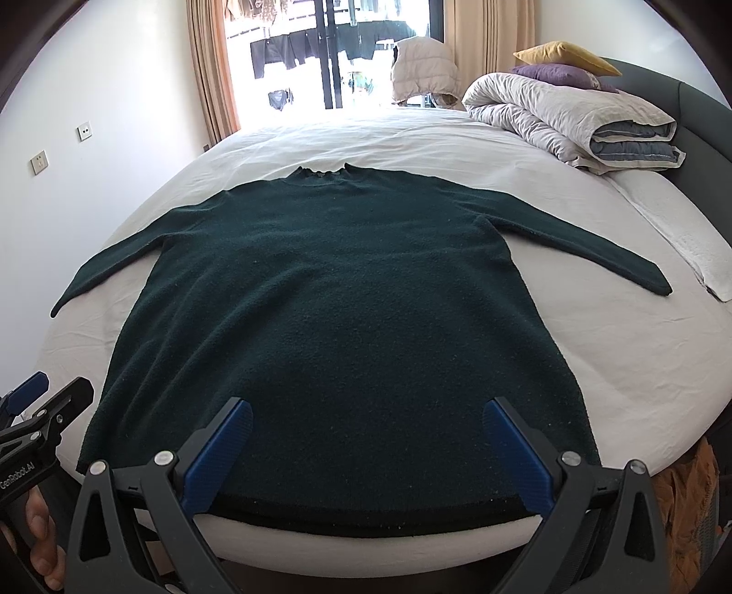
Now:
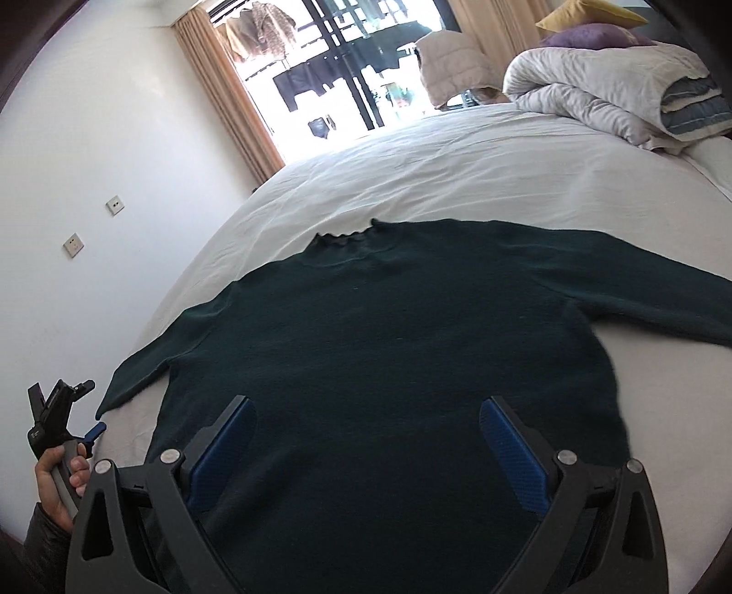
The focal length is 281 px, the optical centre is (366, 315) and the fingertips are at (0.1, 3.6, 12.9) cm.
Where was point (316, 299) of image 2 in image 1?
[303, 201]
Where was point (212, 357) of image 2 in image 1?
[210, 232]
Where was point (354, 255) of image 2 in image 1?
[331, 181]
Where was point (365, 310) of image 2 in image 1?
[342, 207]
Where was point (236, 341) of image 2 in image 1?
[233, 222]
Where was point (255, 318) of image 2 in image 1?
[250, 210]
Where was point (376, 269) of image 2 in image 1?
[350, 190]
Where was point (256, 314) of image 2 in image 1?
[250, 207]
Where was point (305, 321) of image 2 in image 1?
[295, 211]
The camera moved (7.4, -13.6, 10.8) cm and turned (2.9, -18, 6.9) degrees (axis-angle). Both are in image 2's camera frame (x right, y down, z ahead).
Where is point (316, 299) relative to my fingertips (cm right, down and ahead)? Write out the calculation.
Same point in image 1: (303, 201)
Lens distortion: too large to triangulate
Depth ≈ 32.0 cm
Right of the camera = (x − centre x) × depth ÷ focal length = (316 − 366) × 32.0 ÷ 281 = -5.7 cm
Down from the camera = (y − centre y) × depth ÷ focal length = (299 − 315) × 32.0 ÷ 281 = -1.8 cm
From the fingertips = (right, down, depth) − fingertips = (-5.7, -1.8, 32.0) − (0.1, 3.6, 12.9) = (-5.8, -5.4, 19.1) cm
If I closed now, would that point be between the fingertips? no
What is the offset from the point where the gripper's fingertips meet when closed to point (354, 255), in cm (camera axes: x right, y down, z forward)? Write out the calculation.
Same point in image 1: (331, 181)
Lens distortion: too large to triangulate
Depth ≈ 35.9 cm
Right of the camera ≈ -1.6 cm
Down from the camera ≈ -7.8 cm
From the fingertips = (right, down, depth) − fingertips = (-1.6, -7.8, 35.9) − (0.1, 3.6, 12.9) = (-1.7, -11.4, 23.0) cm
If I closed now, would that point be between the fingertips? no
